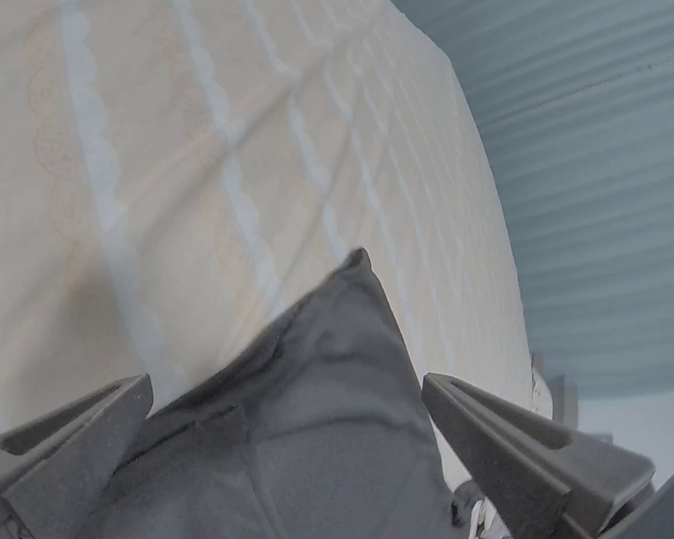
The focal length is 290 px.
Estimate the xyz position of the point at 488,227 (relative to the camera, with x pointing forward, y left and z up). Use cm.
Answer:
(75.3, -40.6, 10.4)

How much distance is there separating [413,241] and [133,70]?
0.308 m

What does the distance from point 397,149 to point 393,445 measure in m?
0.319

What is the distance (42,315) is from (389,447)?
26.9cm

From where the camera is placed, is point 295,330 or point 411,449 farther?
point 411,449

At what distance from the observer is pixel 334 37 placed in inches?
10.92

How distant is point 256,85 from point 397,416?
29.5 centimetres

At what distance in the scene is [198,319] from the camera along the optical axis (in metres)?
0.134

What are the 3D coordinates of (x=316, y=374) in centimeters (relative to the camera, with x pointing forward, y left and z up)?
(18.1, 1.2, -6.5)

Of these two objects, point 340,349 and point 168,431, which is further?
point 340,349

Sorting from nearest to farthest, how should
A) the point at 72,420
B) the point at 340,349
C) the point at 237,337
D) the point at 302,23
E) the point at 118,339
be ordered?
the point at 72,420 < the point at 118,339 < the point at 237,337 < the point at 340,349 < the point at 302,23

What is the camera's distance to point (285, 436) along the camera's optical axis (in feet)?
0.514

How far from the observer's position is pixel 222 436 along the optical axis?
126mm

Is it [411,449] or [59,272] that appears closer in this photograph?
[59,272]

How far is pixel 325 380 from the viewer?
0.612 feet

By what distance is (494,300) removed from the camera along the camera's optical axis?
2.205 ft

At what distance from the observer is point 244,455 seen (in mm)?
135

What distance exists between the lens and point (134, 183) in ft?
0.365

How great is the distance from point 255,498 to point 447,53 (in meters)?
1.690

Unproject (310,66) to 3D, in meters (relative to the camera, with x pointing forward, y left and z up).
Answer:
(0.228, 0.018, 0.181)

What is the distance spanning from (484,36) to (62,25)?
162.8 cm

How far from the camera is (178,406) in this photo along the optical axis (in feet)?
0.391

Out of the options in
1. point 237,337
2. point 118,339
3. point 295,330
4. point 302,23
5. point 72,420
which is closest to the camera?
point 72,420
